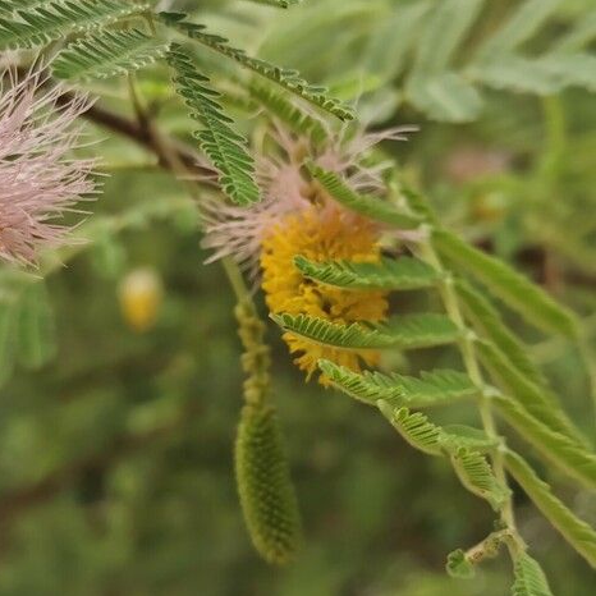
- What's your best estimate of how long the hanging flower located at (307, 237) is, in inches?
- Around 1.5 in, longest side.
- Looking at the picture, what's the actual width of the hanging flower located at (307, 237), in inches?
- Around 1.0 in, I'd say.
